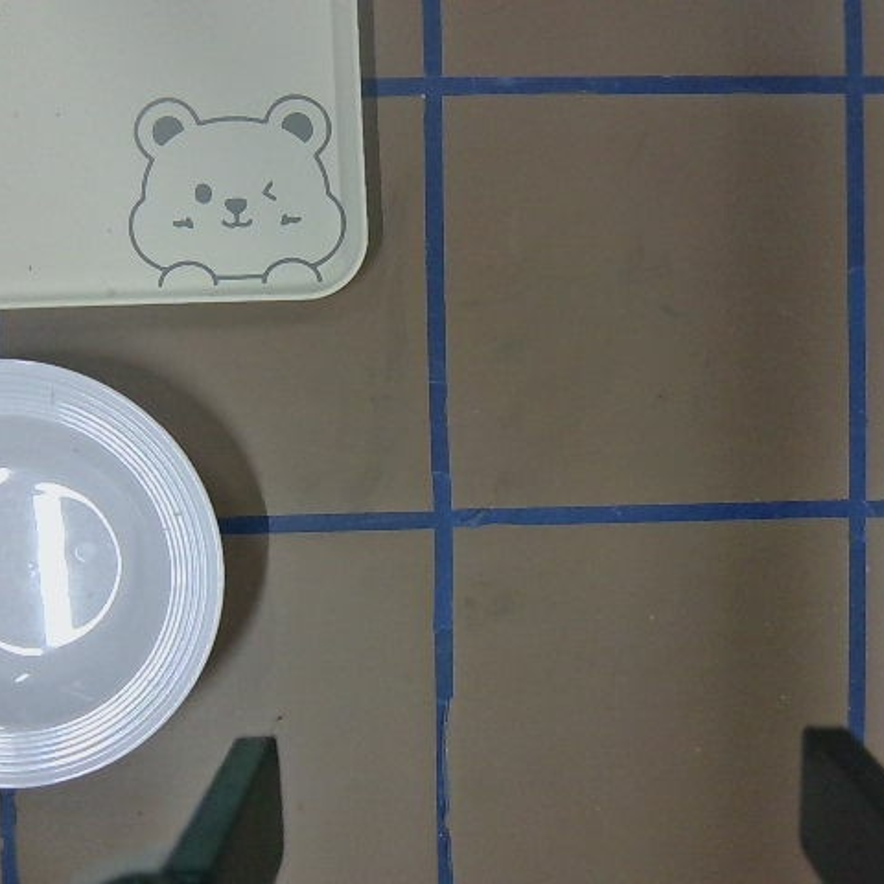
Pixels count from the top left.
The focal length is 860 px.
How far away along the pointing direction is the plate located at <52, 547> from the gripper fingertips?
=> 30.3 cm
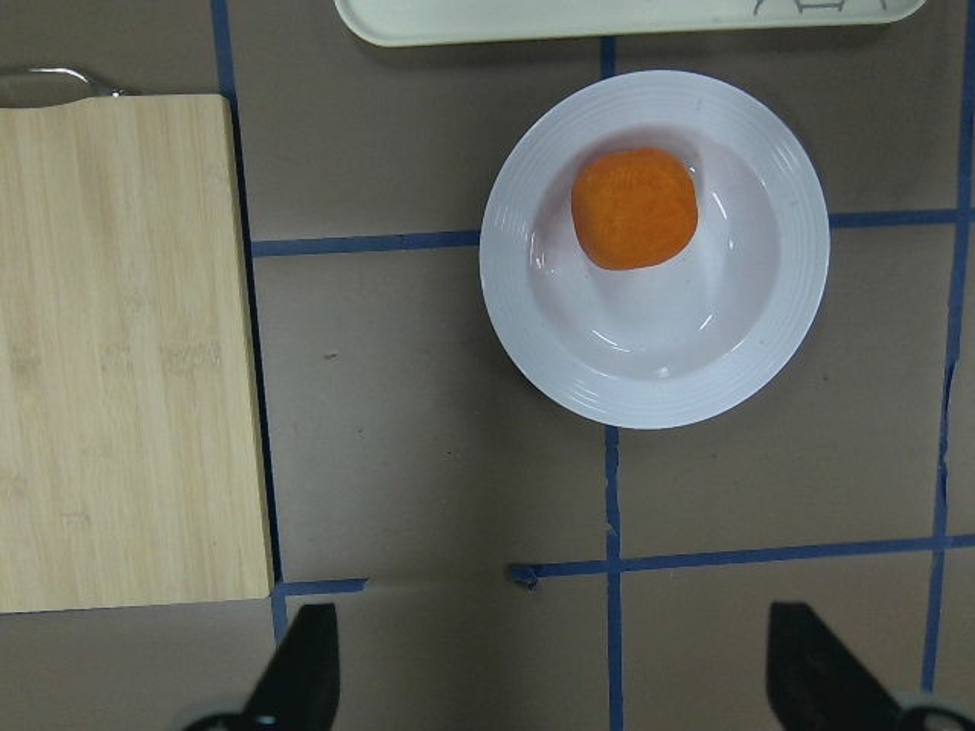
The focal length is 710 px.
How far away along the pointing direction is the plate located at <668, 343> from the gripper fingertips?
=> 32.2 cm
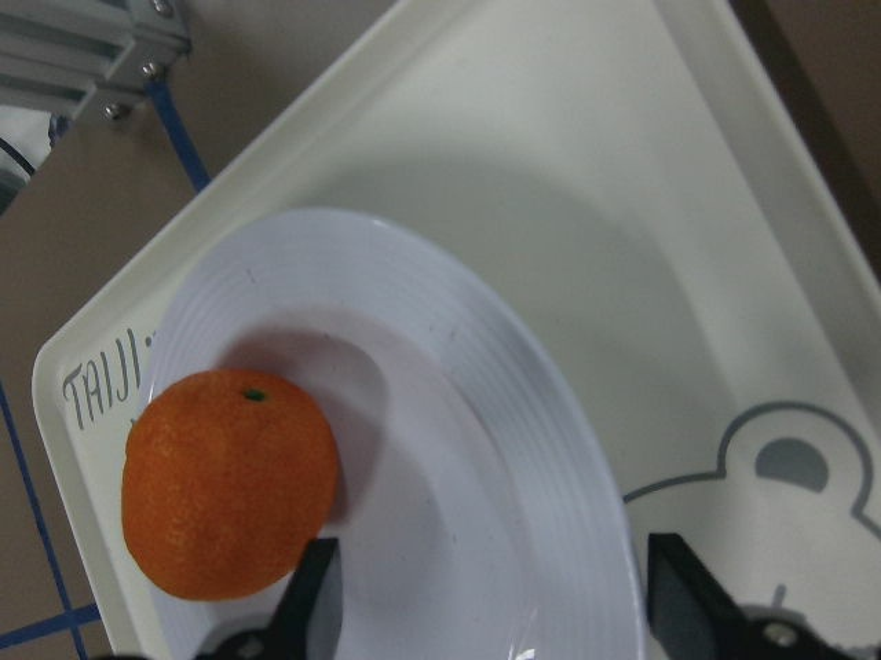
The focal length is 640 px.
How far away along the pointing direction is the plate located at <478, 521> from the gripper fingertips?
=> 5.7 cm
